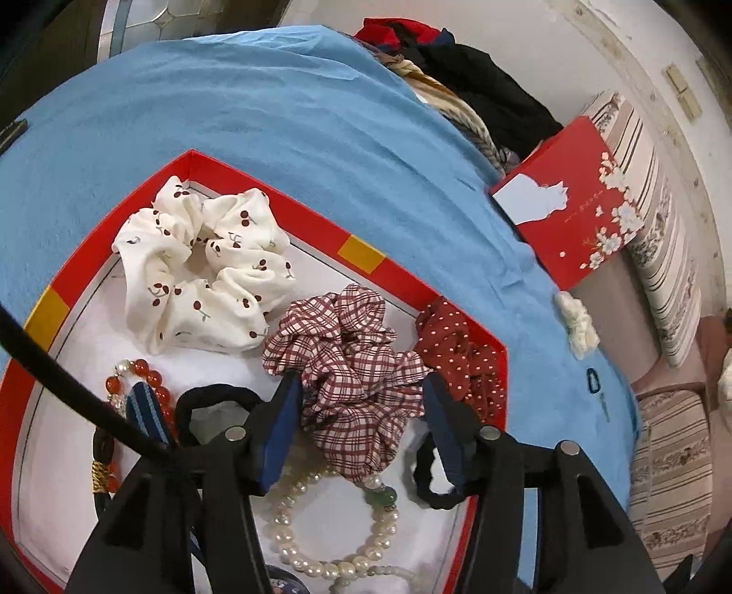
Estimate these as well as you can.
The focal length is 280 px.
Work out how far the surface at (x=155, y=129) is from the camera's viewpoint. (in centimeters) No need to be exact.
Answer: 14 cm
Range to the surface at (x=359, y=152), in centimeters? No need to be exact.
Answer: 25 cm
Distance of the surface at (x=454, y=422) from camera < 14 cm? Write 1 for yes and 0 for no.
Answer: 1
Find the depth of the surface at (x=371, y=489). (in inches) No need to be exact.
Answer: 5 in
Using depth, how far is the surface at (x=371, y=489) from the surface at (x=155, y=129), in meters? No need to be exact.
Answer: 0.28 m
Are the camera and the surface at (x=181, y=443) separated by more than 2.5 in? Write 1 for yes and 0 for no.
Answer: 1
